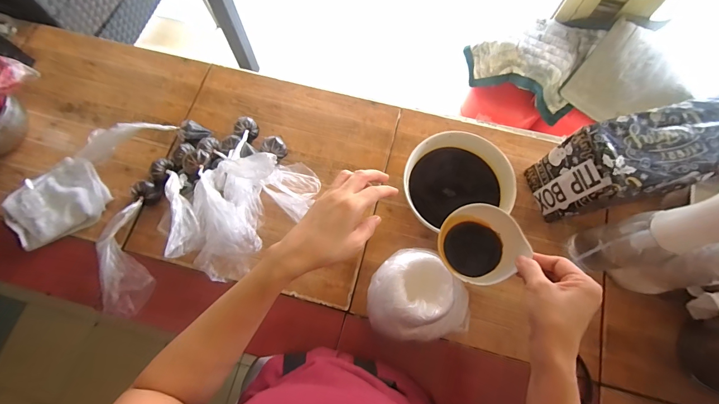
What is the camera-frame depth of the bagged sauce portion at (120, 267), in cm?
55.1
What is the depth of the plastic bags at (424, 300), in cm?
50.3
